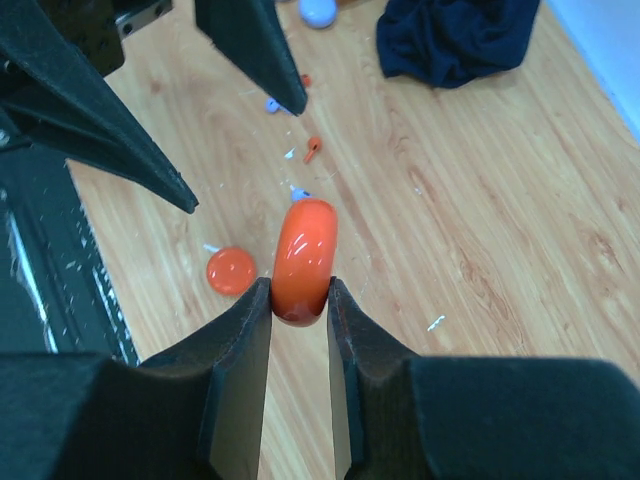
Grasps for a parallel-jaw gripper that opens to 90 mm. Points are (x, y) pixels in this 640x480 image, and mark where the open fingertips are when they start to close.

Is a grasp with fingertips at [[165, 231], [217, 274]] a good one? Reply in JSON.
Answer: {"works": false, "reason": "finger_hits_object"}

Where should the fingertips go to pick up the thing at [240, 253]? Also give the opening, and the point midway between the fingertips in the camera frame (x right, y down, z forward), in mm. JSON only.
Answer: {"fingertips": [[196, 279], [264, 262]], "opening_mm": 71, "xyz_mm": [-89, 35, 403]}

